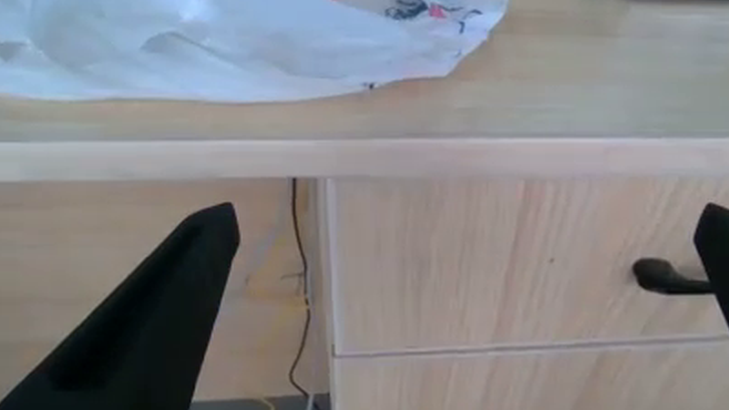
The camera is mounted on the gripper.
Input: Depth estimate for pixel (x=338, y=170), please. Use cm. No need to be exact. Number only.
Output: 22
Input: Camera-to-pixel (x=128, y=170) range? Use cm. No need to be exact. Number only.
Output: 22
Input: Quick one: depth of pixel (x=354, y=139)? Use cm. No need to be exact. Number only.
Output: 22
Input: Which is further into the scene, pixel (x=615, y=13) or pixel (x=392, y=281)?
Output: pixel (x=615, y=13)
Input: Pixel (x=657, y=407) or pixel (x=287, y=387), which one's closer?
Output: pixel (x=657, y=407)
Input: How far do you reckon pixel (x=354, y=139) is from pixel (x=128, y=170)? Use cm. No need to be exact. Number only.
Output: 8
